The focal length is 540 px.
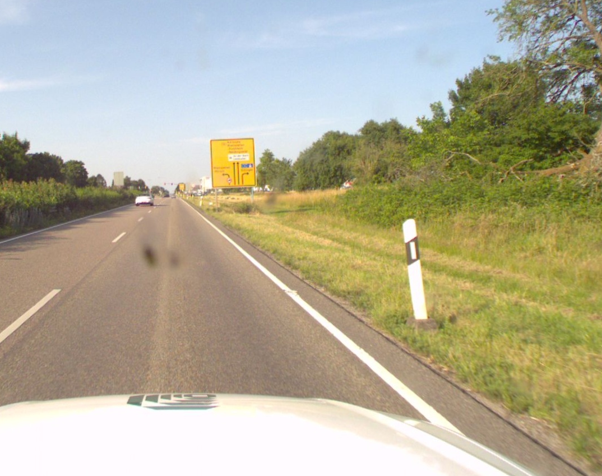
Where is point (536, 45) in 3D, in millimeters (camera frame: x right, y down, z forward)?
(10172, -8728, 27421)

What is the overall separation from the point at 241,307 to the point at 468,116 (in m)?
26.6

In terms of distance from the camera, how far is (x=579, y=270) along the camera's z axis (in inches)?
404

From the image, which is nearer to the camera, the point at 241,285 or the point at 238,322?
the point at 238,322

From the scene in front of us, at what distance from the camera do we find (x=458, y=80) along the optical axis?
37.5 m

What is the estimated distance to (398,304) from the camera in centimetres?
714

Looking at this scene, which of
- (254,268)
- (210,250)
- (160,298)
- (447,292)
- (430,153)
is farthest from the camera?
(430,153)

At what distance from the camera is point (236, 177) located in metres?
36.3

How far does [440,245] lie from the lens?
47.0 ft

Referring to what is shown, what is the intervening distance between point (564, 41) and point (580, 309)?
2126 centimetres

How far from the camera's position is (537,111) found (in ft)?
95.1

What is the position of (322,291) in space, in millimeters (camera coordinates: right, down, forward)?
(219, 801, 8883)

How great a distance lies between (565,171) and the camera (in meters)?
24.3

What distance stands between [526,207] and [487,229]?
372 centimetres

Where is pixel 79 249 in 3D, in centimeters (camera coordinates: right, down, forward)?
(-600, 35, 1384)

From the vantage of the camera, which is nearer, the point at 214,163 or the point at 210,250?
the point at 210,250

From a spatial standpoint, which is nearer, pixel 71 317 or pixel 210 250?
pixel 71 317

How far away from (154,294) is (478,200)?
13098 millimetres

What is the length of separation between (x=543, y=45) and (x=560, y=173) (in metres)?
6.08

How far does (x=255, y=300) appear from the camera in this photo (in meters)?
7.76

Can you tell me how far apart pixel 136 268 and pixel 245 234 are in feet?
30.9

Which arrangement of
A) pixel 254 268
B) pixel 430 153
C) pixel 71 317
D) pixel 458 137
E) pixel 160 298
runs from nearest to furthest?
pixel 71 317 < pixel 160 298 < pixel 254 268 < pixel 430 153 < pixel 458 137

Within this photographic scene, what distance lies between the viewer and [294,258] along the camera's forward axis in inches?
513
